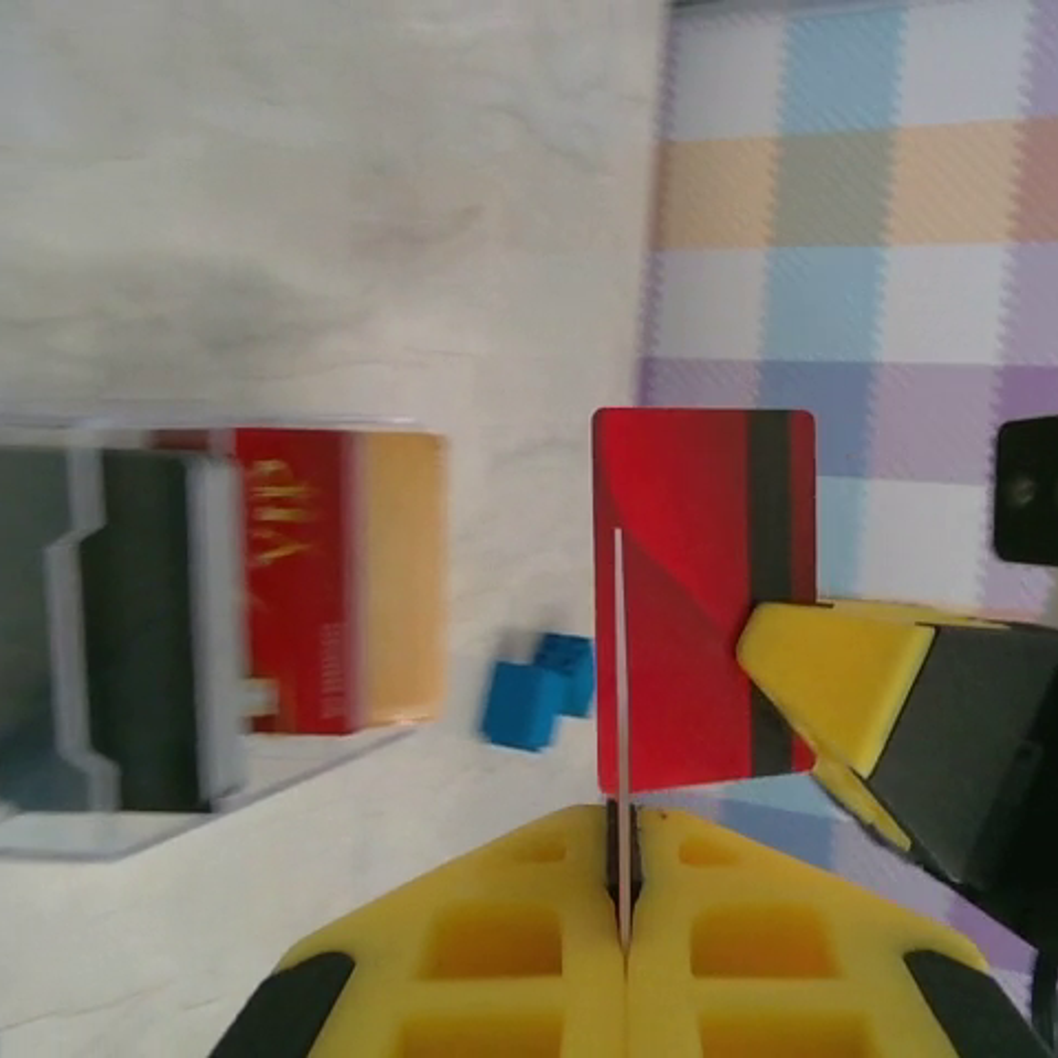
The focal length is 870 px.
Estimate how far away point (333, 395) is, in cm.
32.6
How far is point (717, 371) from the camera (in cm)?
69.7
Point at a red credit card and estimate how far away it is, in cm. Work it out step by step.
Position in the image: (704, 486)
Endpoints: (704, 411), (704, 781)
Size in the image = 781 - 411 = 370 px
Real size ≈ 8.3 cm
Distance from the camera = focal length * real size / size in the image = 870 * 8.3 / 370 = 19.5 cm
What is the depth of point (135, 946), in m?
0.261
